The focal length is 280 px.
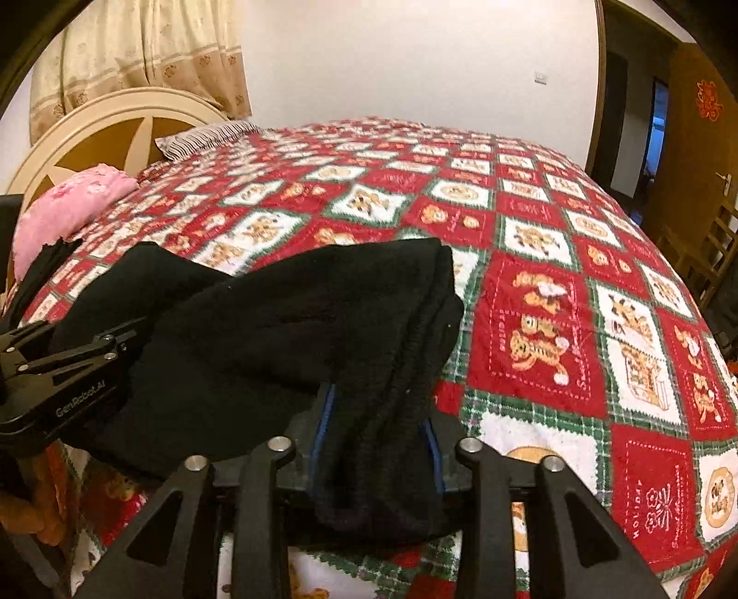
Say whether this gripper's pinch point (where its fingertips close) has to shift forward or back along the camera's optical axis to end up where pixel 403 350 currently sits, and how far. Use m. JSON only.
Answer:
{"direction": "back", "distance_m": 0.021}

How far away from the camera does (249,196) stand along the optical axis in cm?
36.3

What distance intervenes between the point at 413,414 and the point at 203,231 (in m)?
0.34

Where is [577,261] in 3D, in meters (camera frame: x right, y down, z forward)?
(0.206, -0.056, 0.226)

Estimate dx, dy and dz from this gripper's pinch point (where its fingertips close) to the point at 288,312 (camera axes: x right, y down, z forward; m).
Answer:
(-0.041, -0.039, 0.003)

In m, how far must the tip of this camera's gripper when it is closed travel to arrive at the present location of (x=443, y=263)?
0.07

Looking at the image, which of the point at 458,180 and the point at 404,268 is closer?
the point at 404,268

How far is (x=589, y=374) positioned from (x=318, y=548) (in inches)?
6.98

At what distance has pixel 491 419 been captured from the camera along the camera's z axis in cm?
12.8

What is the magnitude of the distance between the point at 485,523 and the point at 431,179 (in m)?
0.42

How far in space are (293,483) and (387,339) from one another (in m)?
0.06

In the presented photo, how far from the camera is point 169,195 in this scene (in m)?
0.48

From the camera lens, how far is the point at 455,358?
15.8 cm

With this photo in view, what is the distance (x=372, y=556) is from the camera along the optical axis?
8.4 centimetres

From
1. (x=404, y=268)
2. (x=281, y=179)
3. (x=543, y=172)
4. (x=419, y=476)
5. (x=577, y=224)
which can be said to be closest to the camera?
(x=419, y=476)

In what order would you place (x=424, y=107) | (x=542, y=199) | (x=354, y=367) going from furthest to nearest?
(x=424, y=107) → (x=542, y=199) → (x=354, y=367)

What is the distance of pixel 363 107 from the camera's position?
1.62m

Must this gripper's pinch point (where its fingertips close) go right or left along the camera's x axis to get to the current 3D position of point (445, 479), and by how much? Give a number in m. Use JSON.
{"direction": "right", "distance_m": 0.019}

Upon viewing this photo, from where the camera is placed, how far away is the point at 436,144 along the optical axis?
612mm

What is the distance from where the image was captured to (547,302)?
0.19 m

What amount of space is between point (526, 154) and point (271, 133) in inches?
43.48

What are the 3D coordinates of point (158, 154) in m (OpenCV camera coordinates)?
(-1.169, -0.891, 1.024)

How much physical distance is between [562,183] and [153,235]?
0.73 m

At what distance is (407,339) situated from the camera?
0.364 ft

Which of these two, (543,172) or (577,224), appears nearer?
(577,224)

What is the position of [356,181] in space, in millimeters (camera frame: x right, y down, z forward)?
(-22, -192, 367)
